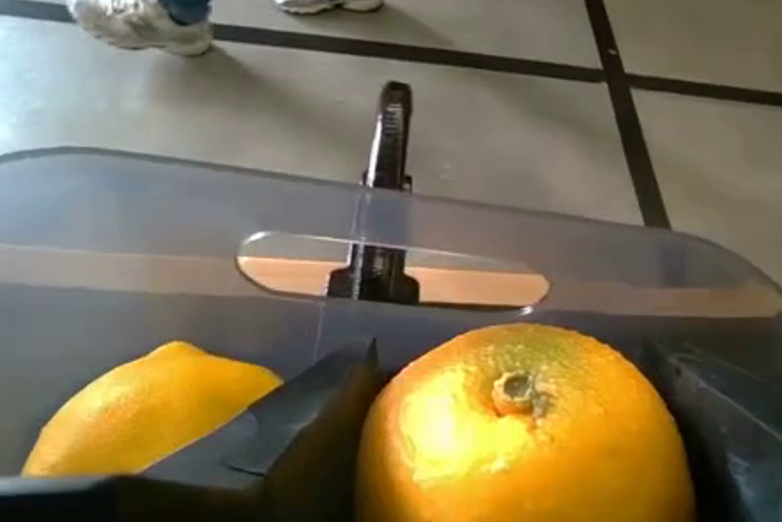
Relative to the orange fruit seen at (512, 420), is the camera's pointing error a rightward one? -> no
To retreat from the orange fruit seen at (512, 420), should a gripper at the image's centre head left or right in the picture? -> left
